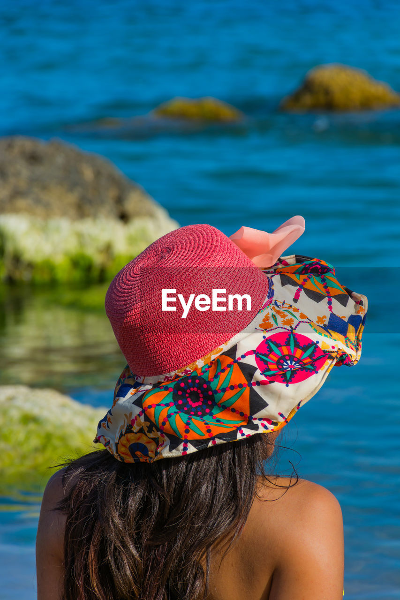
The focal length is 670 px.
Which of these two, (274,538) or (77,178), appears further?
(77,178)

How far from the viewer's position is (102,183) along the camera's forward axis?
942 cm

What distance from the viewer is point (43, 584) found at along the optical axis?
1673 millimetres

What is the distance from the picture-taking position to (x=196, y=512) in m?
1.50

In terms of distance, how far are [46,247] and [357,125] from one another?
15500 millimetres

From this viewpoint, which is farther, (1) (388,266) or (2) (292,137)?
(2) (292,137)

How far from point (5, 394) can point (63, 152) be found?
5.91m

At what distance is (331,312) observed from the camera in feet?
5.16

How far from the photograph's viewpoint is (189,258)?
1.46 m

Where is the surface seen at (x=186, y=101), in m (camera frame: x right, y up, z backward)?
(-0.48, 7.34, -24.73)

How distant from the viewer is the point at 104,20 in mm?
48094

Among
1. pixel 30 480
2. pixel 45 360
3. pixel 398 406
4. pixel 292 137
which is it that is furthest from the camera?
pixel 292 137

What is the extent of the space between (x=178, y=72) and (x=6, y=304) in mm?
31361

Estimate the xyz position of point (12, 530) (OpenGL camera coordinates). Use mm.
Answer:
(-981, -1205, -3502)

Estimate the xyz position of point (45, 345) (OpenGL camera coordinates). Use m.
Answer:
(-1.60, -0.47, -6.96)

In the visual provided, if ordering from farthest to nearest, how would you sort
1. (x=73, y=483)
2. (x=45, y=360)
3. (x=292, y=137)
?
(x=292, y=137) → (x=45, y=360) → (x=73, y=483)

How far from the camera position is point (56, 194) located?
9.20 metres

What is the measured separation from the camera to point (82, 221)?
29.7 ft

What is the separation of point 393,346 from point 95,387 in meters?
3.03

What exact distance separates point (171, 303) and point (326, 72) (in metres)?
22.8

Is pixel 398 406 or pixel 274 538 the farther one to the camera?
pixel 398 406

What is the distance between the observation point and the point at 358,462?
14.6 ft

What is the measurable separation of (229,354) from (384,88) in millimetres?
23669
